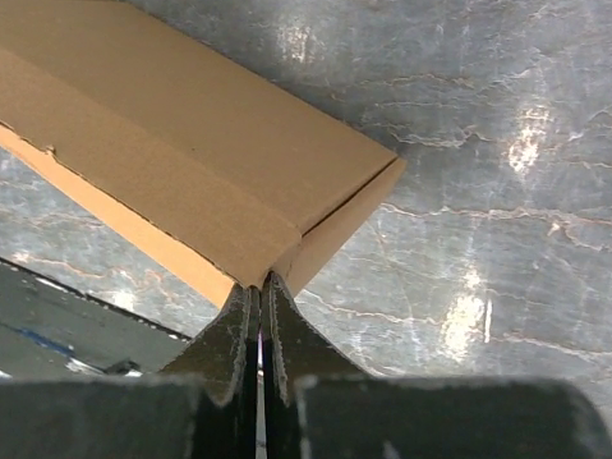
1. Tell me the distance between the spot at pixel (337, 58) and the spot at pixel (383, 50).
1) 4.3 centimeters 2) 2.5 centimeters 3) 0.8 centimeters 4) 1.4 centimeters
2)
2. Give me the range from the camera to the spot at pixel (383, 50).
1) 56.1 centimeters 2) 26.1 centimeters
2)
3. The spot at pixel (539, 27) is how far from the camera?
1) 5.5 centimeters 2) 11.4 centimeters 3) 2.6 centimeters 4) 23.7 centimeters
4)
